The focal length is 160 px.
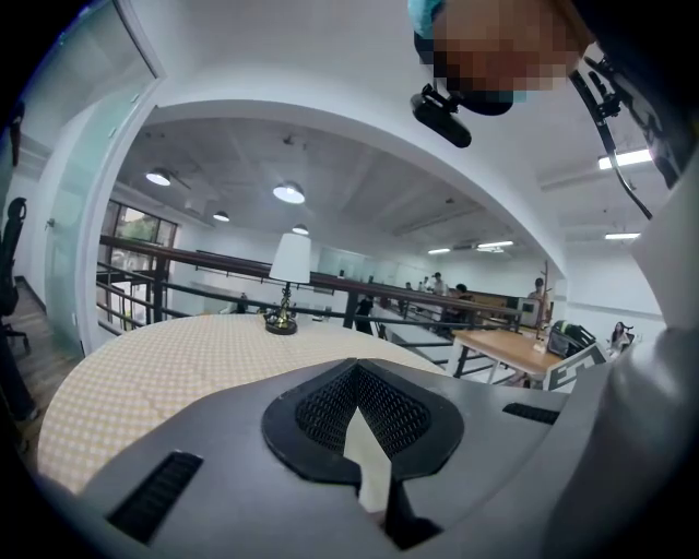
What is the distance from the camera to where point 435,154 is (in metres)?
1.065

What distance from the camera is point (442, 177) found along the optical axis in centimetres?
128.8

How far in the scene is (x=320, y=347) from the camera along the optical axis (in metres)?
0.534

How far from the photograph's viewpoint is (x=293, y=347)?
48.5 centimetres

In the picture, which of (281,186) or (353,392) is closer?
(353,392)

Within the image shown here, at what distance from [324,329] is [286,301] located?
232mm

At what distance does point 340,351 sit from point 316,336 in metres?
0.131

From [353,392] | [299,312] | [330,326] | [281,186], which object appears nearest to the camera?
[353,392]

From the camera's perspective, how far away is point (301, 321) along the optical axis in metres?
0.755

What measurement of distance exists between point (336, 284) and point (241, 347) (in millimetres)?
636

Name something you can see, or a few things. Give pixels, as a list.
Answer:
- small table lamp (286, 286)

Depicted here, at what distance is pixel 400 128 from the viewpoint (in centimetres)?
98.2

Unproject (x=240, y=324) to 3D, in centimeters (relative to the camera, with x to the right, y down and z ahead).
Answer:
(-42.9, 17.7, 53.8)

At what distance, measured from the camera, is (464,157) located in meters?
1.184

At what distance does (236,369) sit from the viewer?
0.984ft

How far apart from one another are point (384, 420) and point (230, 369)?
390 millimetres

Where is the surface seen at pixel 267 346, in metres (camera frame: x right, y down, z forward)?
(-0.266, 0.210, 0.446)

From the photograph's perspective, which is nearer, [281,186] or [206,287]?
[281,186]
